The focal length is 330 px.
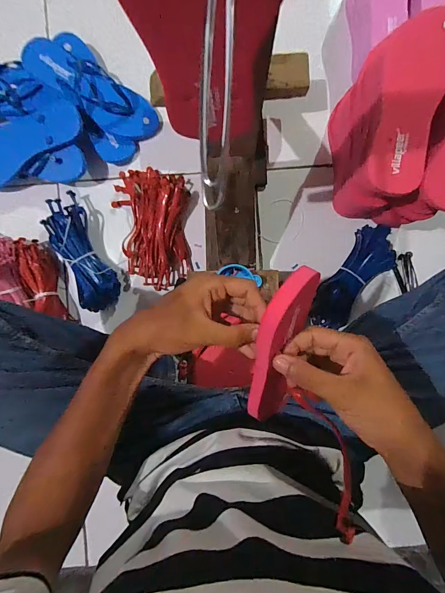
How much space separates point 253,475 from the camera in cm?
33.3

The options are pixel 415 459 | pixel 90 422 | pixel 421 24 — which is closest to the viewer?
pixel 415 459

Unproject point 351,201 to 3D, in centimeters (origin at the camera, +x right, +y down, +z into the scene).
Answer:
(21.4, -15.7, 52.8)

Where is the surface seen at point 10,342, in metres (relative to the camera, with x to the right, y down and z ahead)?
(-0.240, 0.051, 0.379)

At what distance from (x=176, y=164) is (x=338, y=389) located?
0.563 meters

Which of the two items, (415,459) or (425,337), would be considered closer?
(415,459)

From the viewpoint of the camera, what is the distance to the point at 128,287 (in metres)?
0.669

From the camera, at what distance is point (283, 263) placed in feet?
2.156

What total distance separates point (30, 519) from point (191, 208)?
532 mm

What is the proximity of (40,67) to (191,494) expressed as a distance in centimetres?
71.3

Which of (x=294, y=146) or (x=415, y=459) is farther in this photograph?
(x=294, y=146)

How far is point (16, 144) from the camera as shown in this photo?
632mm

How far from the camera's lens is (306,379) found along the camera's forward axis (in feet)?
0.894

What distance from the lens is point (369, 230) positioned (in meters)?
0.618

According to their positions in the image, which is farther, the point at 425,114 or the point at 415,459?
the point at 425,114

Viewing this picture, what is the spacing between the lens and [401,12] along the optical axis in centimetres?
53.1

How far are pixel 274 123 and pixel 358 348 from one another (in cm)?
53.5

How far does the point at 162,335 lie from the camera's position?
288mm

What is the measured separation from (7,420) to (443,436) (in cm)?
76.3

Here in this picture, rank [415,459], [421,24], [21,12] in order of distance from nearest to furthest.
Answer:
[415,459]
[421,24]
[21,12]

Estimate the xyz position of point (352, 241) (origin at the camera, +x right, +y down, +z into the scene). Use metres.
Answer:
(0.257, -0.110, 0.633)

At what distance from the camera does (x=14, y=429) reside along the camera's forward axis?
37.5 centimetres

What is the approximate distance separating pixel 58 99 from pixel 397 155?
60.1 cm
